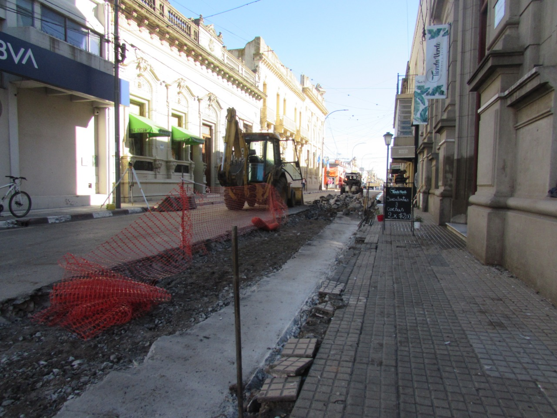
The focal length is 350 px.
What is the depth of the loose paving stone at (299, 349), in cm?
278.9
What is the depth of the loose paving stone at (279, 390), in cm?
225.6
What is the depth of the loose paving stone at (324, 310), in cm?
364.1
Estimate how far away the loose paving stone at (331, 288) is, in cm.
427.7
